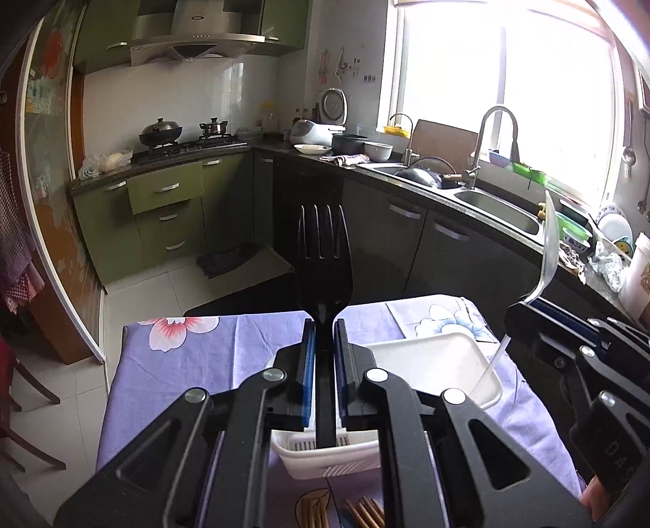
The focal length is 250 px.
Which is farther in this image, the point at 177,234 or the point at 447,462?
the point at 177,234

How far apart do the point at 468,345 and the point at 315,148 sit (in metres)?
1.267

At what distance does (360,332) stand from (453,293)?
55.2 centimetres

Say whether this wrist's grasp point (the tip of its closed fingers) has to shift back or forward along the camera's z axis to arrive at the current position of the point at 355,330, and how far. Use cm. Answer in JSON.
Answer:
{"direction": "forward", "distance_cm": 23.4}

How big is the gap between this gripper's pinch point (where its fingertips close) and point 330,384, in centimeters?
3.7

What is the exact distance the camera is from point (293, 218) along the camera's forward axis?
142.2 centimetres

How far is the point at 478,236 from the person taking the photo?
2.076 feet

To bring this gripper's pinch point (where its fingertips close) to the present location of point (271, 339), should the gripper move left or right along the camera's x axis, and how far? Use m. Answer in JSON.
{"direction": "left", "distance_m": 0.072}

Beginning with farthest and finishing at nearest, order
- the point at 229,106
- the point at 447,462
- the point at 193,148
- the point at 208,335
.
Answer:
the point at 229,106, the point at 193,148, the point at 208,335, the point at 447,462

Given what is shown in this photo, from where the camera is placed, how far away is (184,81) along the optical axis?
1.340 m

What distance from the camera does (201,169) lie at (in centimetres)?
129.4

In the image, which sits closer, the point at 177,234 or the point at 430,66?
the point at 430,66

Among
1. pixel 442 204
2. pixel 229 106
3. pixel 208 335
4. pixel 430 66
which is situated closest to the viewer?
pixel 208 335

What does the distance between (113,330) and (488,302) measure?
72.18 inches

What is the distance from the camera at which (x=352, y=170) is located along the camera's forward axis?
0.951m

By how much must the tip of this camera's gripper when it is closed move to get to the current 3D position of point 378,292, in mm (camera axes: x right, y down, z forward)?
(242, 80, 934)

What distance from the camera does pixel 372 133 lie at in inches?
49.57

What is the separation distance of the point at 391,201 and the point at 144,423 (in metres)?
0.905

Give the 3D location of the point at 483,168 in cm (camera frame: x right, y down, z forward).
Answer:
(79.4, -48.2, 98.4)

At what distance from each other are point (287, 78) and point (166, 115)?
3.486 feet

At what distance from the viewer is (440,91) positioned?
1.094 meters

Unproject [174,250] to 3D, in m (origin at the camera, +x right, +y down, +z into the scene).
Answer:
(-1.030, -0.110, 1.527)

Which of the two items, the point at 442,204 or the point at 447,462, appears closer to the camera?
the point at 447,462

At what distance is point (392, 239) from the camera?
2.991ft

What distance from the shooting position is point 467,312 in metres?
0.406

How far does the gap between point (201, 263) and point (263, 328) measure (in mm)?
1531

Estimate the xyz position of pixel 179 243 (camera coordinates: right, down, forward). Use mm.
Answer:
(-985, -156, 1522)
